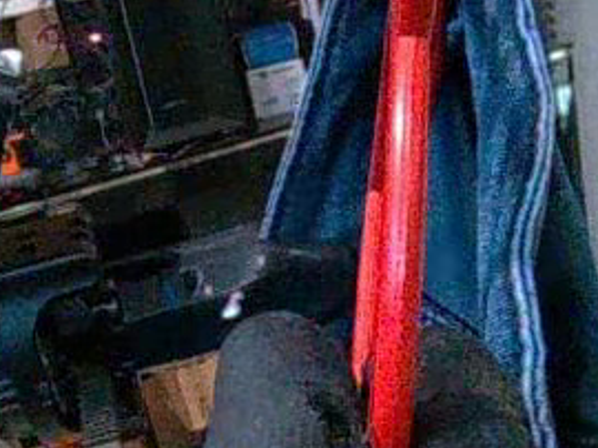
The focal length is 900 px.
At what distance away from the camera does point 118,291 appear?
23.3cm

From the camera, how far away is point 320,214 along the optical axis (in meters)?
0.219

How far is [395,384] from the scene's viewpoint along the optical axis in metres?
0.069

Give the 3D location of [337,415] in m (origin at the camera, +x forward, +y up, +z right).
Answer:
(0.069, -0.015, 0.003)

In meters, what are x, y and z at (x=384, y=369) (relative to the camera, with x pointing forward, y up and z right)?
(0.069, -0.011, 0.007)

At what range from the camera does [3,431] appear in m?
0.230

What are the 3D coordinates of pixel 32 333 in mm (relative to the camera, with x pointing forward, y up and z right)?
(223, -28, -68)

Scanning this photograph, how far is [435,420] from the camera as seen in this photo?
7.2 cm

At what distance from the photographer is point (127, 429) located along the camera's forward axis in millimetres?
226

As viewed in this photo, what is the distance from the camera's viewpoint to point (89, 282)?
0.229 m

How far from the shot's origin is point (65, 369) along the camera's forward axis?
0.753ft

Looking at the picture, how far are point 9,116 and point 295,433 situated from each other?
156 mm

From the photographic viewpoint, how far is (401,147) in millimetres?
71
